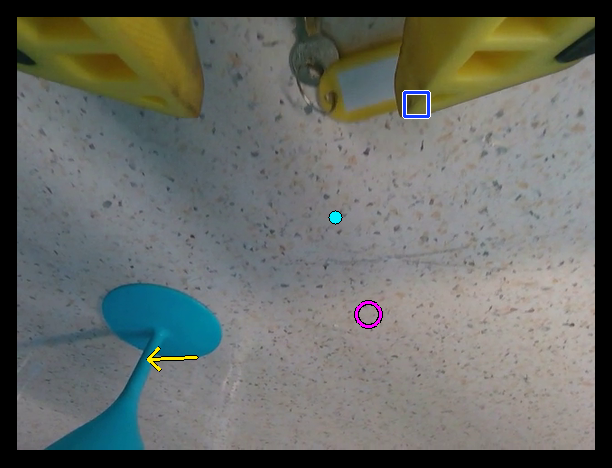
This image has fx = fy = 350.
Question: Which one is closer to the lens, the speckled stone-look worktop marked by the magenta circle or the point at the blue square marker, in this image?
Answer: point at the blue square marker

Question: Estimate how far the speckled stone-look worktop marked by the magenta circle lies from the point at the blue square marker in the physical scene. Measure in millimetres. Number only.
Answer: 141

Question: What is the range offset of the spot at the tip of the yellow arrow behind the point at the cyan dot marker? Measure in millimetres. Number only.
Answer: 43

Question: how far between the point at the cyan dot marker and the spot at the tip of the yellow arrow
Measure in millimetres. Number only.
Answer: 137

